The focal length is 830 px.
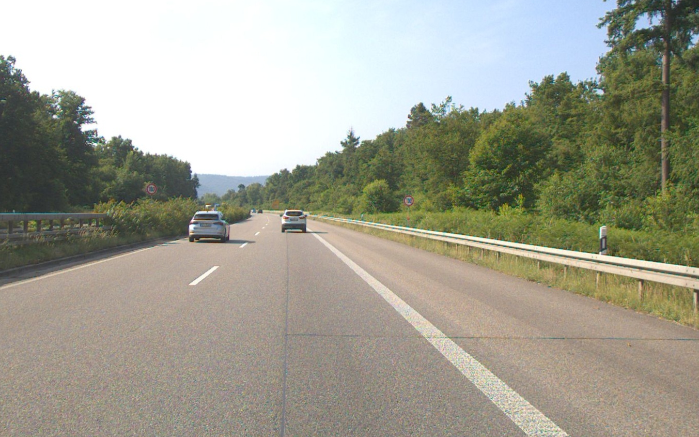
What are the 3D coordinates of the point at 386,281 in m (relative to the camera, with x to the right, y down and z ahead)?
(0.83, 1.34, 18.73)

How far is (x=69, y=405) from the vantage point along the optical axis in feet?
21.4

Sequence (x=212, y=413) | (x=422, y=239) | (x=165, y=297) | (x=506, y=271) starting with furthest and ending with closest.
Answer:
1. (x=422, y=239)
2. (x=506, y=271)
3. (x=165, y=297)
4. (x=212, y=413)

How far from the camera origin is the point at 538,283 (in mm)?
18921

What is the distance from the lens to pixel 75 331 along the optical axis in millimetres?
10550

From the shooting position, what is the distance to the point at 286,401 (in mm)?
6810

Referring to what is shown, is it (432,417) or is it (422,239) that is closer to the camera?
(432,417)

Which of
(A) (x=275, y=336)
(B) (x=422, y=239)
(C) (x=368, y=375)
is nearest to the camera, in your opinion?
(C) (x=368, y=375)

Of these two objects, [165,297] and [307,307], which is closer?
[307,307]

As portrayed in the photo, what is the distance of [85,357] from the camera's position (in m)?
8.68

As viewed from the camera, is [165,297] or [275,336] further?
[165,297]

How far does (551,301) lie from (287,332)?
20.2 ft

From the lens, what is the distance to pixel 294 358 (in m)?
8.92

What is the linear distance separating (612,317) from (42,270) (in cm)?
1476

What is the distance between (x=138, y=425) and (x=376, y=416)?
178 cm

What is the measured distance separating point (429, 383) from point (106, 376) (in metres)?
2.98

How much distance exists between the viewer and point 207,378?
776 cm

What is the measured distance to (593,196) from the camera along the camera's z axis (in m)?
63.1

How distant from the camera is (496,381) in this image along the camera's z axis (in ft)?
25.8

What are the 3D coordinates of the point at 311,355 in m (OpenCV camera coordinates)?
(-0.42, 1.43, 9.14)

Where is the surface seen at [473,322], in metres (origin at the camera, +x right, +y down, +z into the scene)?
(1.77, 1.41, 11.99)

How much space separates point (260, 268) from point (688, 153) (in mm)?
35463

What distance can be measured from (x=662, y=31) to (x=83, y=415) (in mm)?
53307
